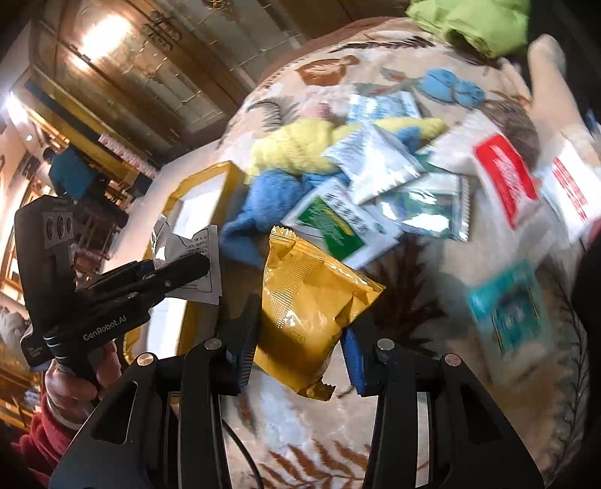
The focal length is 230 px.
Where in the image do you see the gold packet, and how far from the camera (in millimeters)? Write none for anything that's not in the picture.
(312, 312), 93 mm

